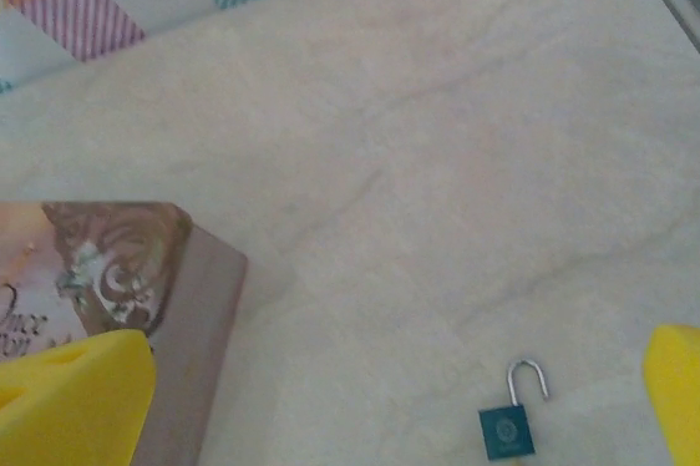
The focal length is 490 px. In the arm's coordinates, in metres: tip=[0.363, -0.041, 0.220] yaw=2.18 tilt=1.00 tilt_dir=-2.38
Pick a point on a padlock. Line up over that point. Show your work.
Padlock: pixel (503, 424)
Going straight down, the gripper lands at: (486, 417)
Gap right in the image: about 0.009 m
Gap up in the image: about -0.003 m
Image right, in the arm's axes = (cos(yaw), sin(yaw)) = (cos(2.18), sin(2.18)) = (-0.572, 0.820)
Image up, in the arm's axes = (-sin(yaw), cos(yaw)) = (-0.820, -0.572)
Move = gap right * image right + gap up * image up = 0.009 * (-0.572, 0.820) + (-0.003) * (-0.820, -0.572) = (-0.003, 0.009) m
Target = tip + move = (0.363, -0.041) + (-0.003, 0.009) = (0.360, -0.032) m
Distance to move = sqrt((-0.003)^2 + 0.009^2) = 0.009 m
Lined up to begin with (within 0.02 m)? 0.009 < 0.02, so yes
